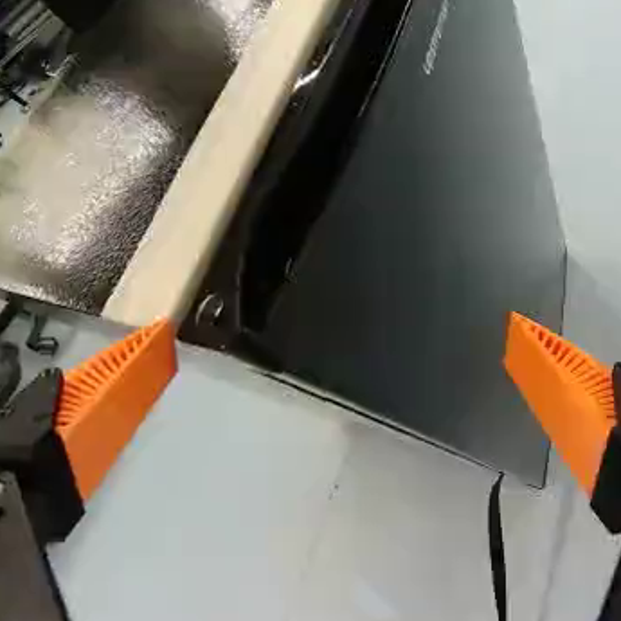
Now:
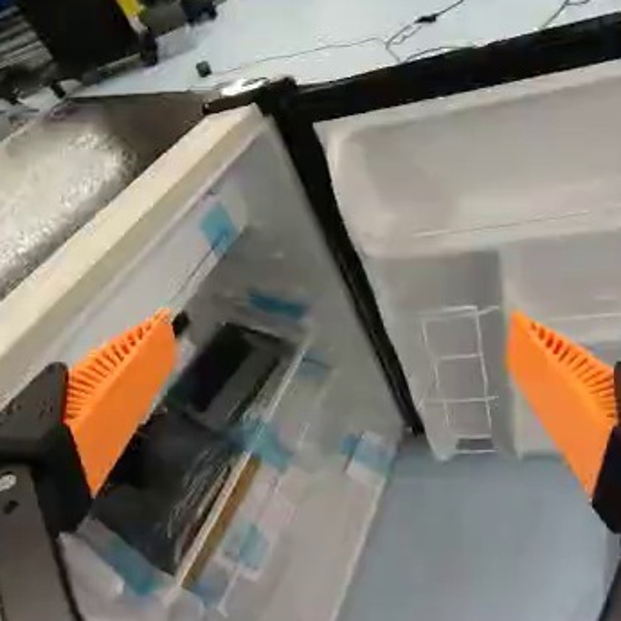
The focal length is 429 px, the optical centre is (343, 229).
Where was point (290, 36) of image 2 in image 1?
out of view
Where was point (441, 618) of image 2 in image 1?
out of view
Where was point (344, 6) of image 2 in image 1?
out of view
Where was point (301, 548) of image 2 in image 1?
hidden
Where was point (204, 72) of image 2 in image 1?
out of view
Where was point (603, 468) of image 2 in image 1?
on the gripper
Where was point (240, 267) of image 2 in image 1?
hidden
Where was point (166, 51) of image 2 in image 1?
out of view
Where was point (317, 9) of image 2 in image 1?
out of view
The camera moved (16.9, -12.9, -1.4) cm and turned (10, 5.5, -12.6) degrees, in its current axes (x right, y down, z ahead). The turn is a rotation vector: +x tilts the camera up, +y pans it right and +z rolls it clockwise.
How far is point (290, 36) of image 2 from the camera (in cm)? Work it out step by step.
Match in image 1: out of view, so can't triangulate
Estimated depth ~ 317.8 cm
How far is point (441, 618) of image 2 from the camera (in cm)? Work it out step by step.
Match in image 1: out of view, so can't triangulate
Estimated depth ~ 68.6 cm
